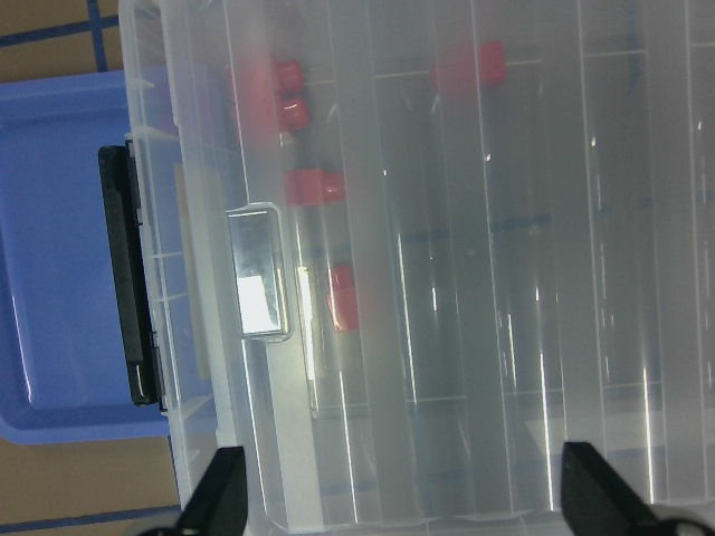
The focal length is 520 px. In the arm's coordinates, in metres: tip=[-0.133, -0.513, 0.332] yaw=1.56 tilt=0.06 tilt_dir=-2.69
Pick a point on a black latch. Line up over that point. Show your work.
Black latch: pixel (117, 170)
Where the gripper would land: (386, 309)
Offset right in the image ≈ -0.176 m
Offset up in the image ≈ 0.115 m
Image right, in the arm's axes = (cos(yaw), sin(yaw)) = (cos(1.56), sin(1.56)) = (0.011, 1.000)
Image up, in the arm's axes = (-sin(yaw), cos(yaw)) = (-1.000, 0.011)
Move = offset right × image right + offset up × image up = -0.176 × (0.011, 1.000) + 0.115 × (-1.000, 0.011) = (-0.117, -0.175) m
Goal = tip + move = (-0.133, -0.513) + (-0.117, -0.175) = (-0.250, -0.688) m
Distance to move = √((-0.117)² + (-0.175)²) = 0.211 m
Lined up before the move (within 0.02 m)? 0.211 ≥ 0.02, so no
